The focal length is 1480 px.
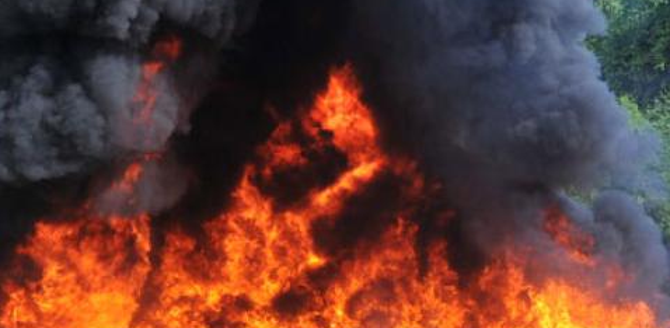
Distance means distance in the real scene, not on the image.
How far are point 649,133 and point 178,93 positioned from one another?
31.4ft

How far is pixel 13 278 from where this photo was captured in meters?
20.7

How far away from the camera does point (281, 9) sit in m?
22.2

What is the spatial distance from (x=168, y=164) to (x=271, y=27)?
2.72 m

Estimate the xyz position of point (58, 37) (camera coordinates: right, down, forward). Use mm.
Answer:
(-3798, -1745, 20153)

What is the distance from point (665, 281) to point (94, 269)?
30.8 ft

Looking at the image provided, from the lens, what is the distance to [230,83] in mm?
22073

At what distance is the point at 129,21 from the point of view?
1965cm

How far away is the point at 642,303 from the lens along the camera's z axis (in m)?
20.3

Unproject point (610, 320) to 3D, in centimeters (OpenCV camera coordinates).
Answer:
(371, 211, 2018)

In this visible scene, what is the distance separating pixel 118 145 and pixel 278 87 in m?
3.26

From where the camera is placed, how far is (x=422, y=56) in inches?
818

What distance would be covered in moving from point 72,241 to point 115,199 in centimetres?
100

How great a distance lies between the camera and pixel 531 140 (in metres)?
19.7

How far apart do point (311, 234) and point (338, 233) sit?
0.38 metres

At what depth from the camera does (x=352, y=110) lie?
2170 cm

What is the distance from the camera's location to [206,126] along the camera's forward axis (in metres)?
22.0

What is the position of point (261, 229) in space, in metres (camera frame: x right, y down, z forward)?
(-1.05, 0.93, 21.15)
